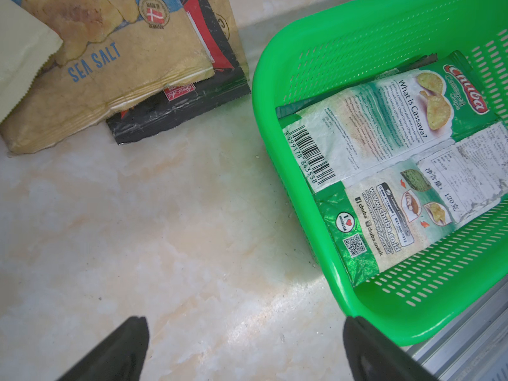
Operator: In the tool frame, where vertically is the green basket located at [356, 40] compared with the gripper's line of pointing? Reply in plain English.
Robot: Approximately 4.9 in up.
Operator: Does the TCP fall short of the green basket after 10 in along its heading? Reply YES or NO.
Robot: NO
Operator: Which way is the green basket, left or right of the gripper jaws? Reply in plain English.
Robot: Hmm, right.
